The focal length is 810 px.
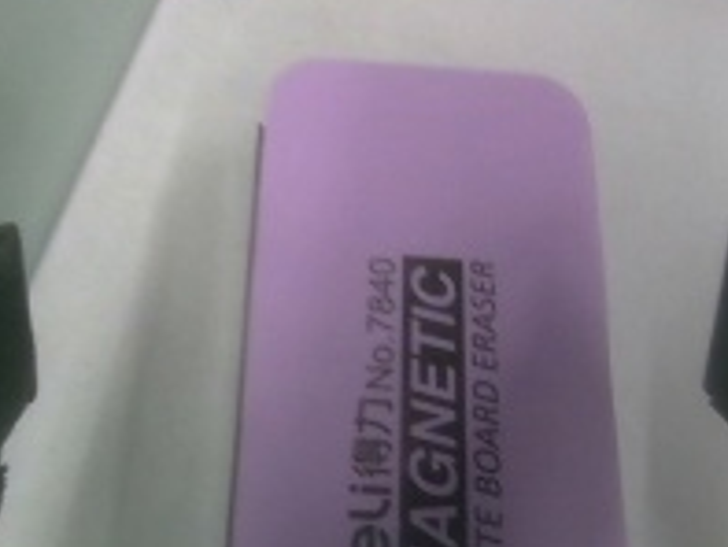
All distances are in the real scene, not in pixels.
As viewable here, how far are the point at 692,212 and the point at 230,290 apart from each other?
0.088 metres

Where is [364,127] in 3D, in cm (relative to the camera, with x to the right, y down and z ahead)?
(0.0, -2.2, 12.1)

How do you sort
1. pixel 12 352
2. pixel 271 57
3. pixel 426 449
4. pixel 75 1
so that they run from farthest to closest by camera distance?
pixel 271 57 → pixel 75 1 → pixel 426 449 → pixel 12 352

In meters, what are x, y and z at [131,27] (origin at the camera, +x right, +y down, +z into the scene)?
(-0.045, -0.047, 0.147)

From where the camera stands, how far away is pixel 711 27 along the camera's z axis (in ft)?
0.560

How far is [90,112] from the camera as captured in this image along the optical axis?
0.141 m

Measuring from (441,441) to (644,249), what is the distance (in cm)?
6.7

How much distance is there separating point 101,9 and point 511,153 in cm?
7.7

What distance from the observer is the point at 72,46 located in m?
0.133

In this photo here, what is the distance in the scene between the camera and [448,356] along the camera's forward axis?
0.366ft

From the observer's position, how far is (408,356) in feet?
0.364

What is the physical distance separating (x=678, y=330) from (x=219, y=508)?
0.282 feet

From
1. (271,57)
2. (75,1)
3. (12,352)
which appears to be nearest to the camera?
(12,352)

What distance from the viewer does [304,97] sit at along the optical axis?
121mm

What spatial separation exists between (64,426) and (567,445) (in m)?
0.077

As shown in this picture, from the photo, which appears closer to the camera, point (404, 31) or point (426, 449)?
point (426, 449)

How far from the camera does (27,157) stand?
0.128 m

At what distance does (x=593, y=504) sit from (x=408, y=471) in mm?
24

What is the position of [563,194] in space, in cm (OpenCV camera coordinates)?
(2.9, -1.2, 12.2)

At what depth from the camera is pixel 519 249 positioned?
0.387ft

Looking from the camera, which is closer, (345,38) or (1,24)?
(1,24)

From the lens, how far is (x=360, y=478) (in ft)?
0.344

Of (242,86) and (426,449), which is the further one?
(242,86)
